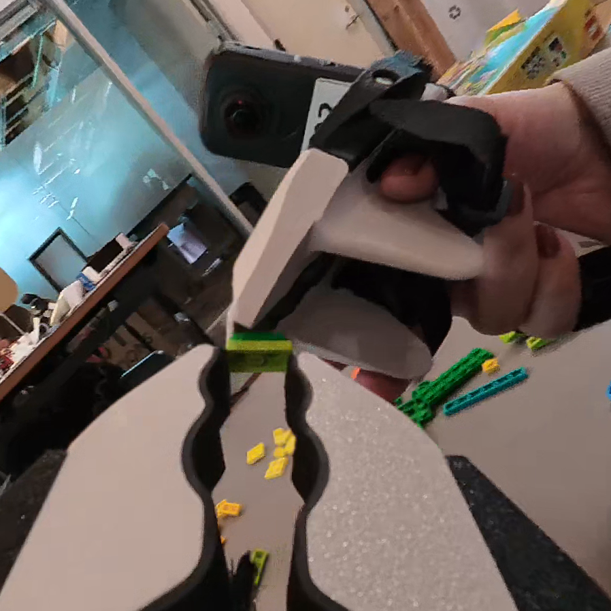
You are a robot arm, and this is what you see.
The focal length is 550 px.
1. How much distance separates the camera from the surface at (578, 521)? (Unit: centimeters) Roughly is fine. Return JSON.
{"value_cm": 21}
2. Tell me if the surface at (348, 184) is beyond 30 centimetres from the camera. Return JSON.
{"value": false}
3. I need to know which is nearer the camera, the surface at (604, 343) or the surface at (93, 177). Return JSON.
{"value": "surface at (604, 343)"}
4. The surface at (498, 66) — depth? (Unit: centimeters) Roughly is fine. Return JSON.
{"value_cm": 64}
5. distance from camera to the surface at (522, 269)? (Unit: centimeters) Roughly is fine. Return JSON.
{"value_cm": 19}
